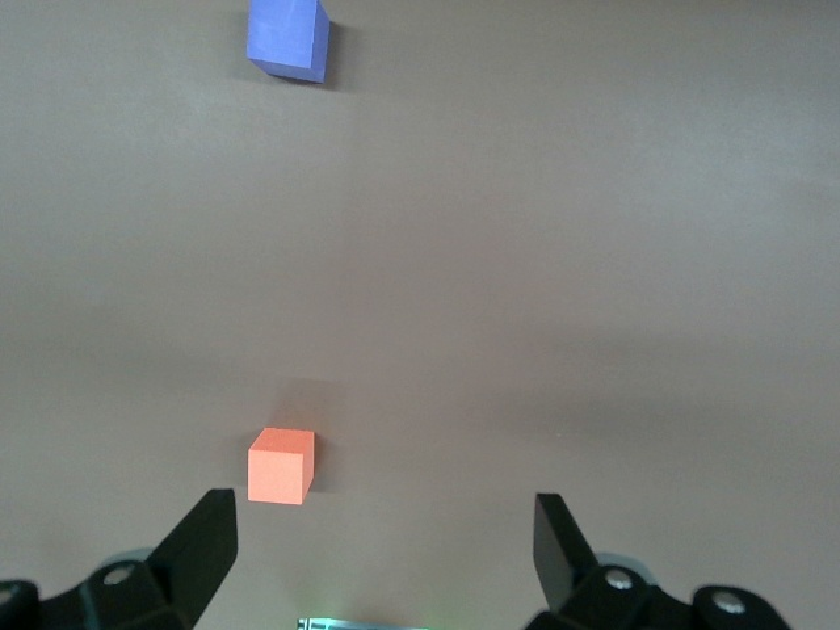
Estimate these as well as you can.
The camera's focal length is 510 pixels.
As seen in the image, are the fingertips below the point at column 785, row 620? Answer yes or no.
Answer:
No.
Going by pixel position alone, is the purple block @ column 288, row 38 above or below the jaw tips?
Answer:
The purple block @ column 288, row 38 appears above the jaw tips in the photo.
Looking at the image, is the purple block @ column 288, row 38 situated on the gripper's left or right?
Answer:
Left, judging by the image.
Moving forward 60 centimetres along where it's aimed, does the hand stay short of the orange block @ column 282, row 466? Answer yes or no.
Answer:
No
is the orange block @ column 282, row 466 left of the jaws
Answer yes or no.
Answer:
Yes
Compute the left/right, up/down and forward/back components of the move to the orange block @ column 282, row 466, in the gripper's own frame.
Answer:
It's 0.141 metres to the left, 0.150 metres down and 0.382 metres forward.
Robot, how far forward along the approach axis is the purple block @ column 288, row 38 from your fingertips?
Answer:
The purple block @ column 288, row 38: 0.330 metres.
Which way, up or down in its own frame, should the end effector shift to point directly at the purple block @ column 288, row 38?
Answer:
It's up.
